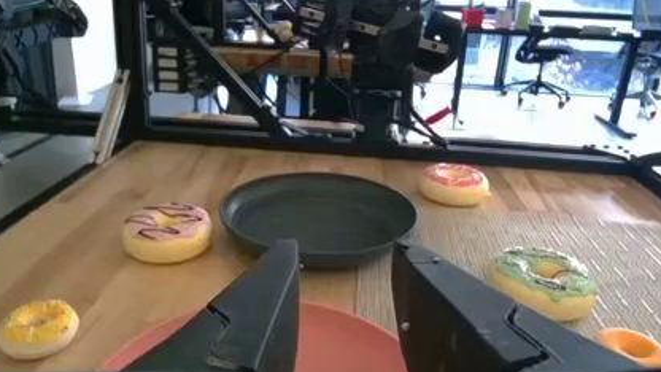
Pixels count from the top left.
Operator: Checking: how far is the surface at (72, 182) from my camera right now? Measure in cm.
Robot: 61.1 cm.
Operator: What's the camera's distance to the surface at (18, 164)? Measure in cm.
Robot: 67.2 cm.
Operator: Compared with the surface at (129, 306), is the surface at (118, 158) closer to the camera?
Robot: No.
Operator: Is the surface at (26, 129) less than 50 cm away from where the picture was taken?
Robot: No.
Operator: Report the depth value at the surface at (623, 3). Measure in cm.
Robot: 437.3 cm.
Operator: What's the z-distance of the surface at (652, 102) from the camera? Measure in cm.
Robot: 447.2 cm.
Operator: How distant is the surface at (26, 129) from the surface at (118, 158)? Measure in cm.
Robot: 21.9 cm.
